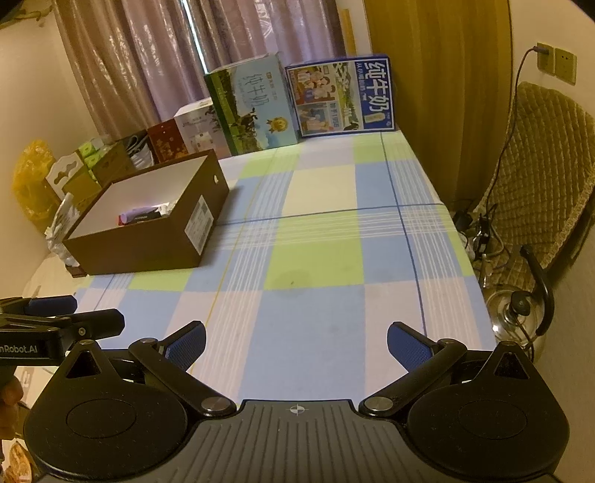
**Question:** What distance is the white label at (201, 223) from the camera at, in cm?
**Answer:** 49.5 centimeters.

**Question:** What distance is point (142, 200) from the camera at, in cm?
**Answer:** 66.6 centimeters.

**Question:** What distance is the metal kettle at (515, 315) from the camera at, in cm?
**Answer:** 39.5 centimeters.

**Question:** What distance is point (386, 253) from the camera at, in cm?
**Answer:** 41.0 centimeters.

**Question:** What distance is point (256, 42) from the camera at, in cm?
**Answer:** 120.1 centimeters.

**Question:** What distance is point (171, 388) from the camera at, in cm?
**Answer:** 6.0 centimeters.

